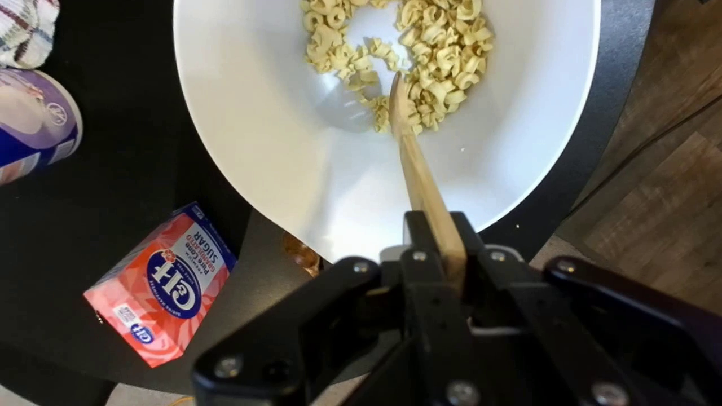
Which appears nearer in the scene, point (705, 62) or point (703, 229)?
point (705, 62)

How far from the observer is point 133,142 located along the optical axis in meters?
0.485

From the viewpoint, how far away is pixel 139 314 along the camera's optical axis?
378 mm

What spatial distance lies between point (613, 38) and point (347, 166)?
0.964 ft

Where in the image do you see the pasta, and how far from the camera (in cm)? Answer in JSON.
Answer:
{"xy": [445, 56], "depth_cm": 33.7}

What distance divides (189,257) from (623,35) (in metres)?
0.499

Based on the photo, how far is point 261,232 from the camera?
1.722ft

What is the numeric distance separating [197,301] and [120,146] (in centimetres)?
20.9

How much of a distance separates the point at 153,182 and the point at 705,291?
167.9 cm

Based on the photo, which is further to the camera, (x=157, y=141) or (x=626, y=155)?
(x=626, y=155)

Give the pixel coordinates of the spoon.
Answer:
[421,174]

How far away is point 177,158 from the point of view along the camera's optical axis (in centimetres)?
49.0

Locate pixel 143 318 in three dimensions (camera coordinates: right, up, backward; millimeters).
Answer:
(-202, -105, -379)

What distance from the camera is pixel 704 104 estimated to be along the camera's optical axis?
3.748 ft

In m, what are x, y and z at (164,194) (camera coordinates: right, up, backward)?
(-0.246, 0.012, -0.511)

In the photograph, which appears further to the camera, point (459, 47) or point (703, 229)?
point (703, 229)

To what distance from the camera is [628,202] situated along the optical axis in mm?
1278

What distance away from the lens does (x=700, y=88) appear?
112.6 centimetres

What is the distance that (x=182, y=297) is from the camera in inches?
16.63
